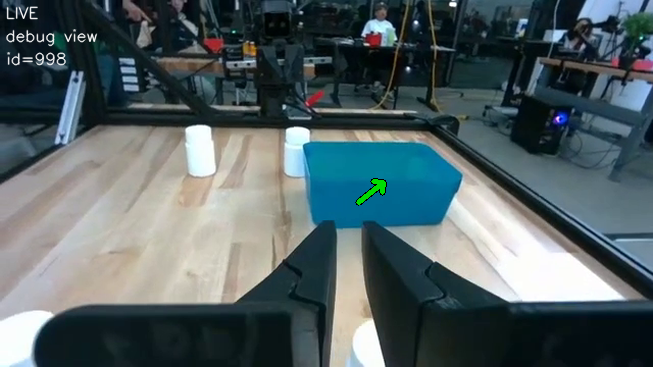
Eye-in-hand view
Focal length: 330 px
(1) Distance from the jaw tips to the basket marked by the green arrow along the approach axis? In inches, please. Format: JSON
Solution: {"estimate_in": 10.3}
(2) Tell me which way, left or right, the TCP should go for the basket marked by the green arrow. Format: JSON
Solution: {"estimate": "right"}
